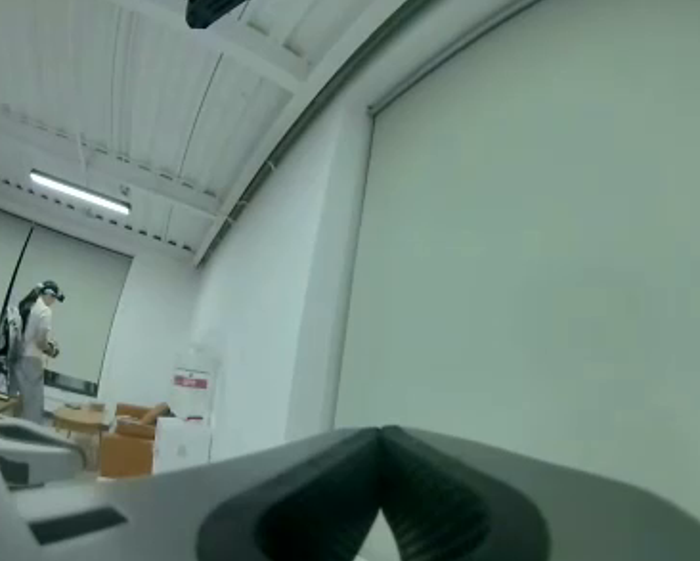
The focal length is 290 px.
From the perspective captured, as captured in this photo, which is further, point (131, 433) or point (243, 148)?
point (243, 148)

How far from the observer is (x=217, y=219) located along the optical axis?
3.151 metres

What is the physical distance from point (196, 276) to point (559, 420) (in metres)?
5.065

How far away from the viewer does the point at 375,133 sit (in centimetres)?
140.1

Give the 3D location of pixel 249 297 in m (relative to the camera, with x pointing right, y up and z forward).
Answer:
(-0.560, -0.095, 1.573)

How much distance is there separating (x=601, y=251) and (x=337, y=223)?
908 mm

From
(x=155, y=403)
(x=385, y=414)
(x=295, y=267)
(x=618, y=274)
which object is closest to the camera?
(x=618, y=274)

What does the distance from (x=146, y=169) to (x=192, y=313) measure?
7.629 feet

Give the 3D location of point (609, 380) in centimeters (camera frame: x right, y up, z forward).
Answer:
(42.4, -16.6, 35.6)

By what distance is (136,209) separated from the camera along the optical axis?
354.3cm

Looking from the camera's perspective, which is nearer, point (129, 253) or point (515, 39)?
point (515, 39)

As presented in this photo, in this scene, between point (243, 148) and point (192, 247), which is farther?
point (192, 247)

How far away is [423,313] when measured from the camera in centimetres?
75.0

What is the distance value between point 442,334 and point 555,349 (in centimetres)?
27.3

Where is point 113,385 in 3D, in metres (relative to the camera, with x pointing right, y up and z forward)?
(-3.389, -1.481, 3.400)

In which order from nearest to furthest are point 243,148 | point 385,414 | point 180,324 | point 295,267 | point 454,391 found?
1. point 454,391
2. point 385,414
3. point 295,267
4. point 243,148
5. point 180,324

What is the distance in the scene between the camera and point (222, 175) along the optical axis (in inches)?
109.49

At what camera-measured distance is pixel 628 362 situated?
1.111ft

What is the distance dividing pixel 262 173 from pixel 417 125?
1.719 meters

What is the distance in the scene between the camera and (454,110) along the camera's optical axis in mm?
938

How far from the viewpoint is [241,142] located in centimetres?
234.8

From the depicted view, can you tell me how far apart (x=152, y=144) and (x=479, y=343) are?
3198 millimetres

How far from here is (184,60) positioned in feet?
5.303
